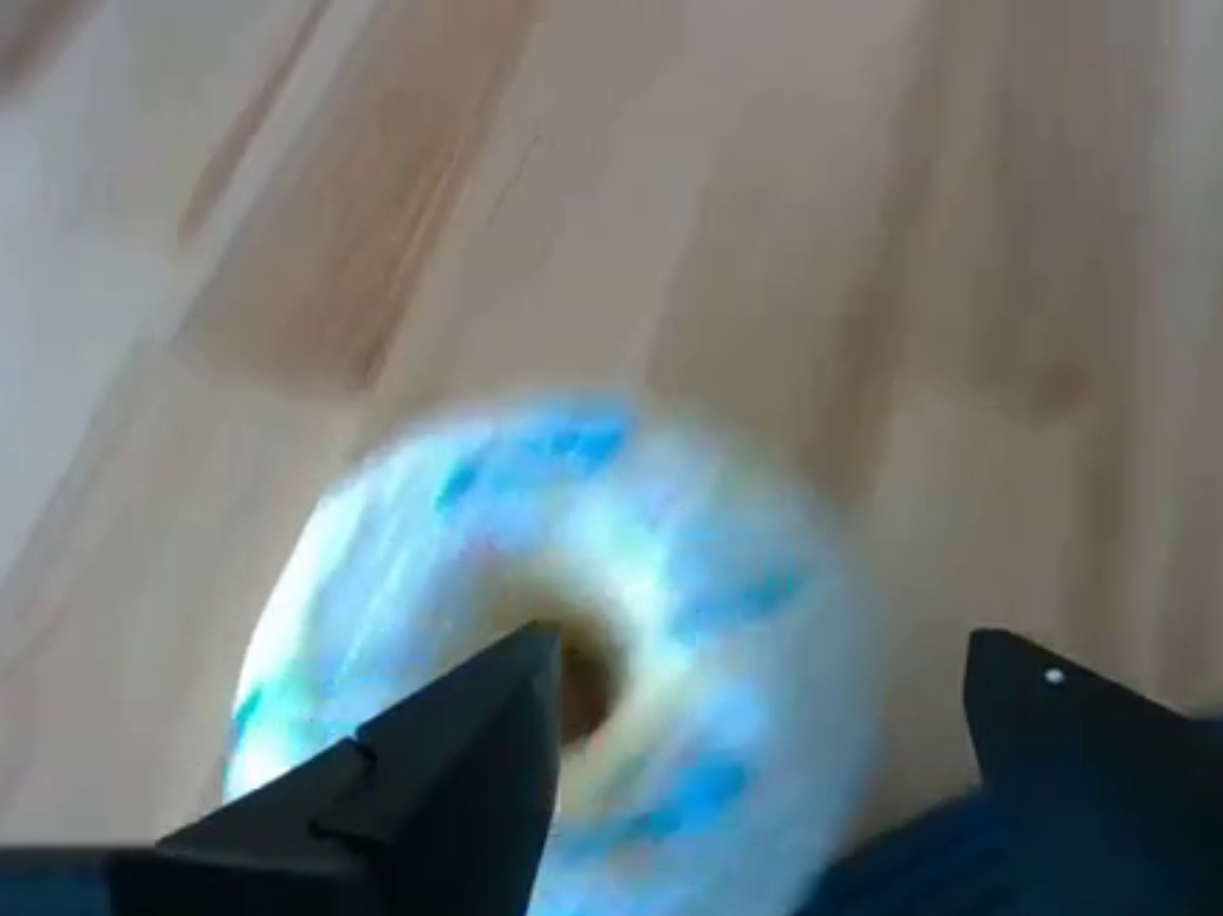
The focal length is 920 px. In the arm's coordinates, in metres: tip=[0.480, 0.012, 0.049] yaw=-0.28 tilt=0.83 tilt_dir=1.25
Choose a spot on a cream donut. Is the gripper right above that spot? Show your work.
Cream donut: pixel (567, 508)
Going straight down, the gripper lands at: (779, 696)
Error right in the picture ~ -0.029 m
Error up in the picture ~ 0.026 m
Picture right, in the arm's axes = (cos(yaw), sin(yaw)) = (cos(-0.28), sin(-0.28)) = (0.961, -0.276)
Picture up, in the arm's axes = (-sin(yaw), cos(yaw)) = (0.276, 0.961)
Move = error right * picture right + error up * picture up = -0.029 * (0.961, -0.276) + 0.026 * (0.276, 0.961) = (-0.021, 0.033) m
New position = tip + move = (0.480, 0.012) + (-0.021, 0.033) = (0.459, 0.045) m
Distance to move = sqrt((-0.021)**2 + 0.033**2) = 0.039 m
Lined up (within 0.02 m)? 0.039 >= 0.02, so no
